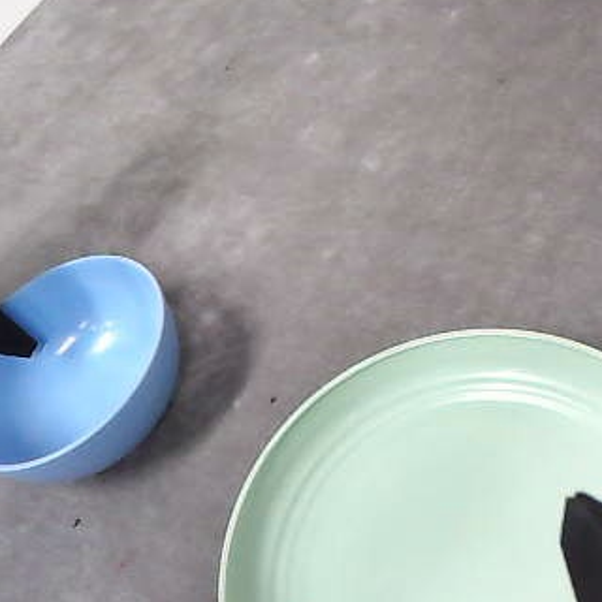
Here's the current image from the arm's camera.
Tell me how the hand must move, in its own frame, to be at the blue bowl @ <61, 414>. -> Left: 119 millimetres, then down: 153 millimetres, then forward: 326 millimetres.
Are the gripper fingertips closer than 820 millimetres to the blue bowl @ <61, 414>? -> Yes.
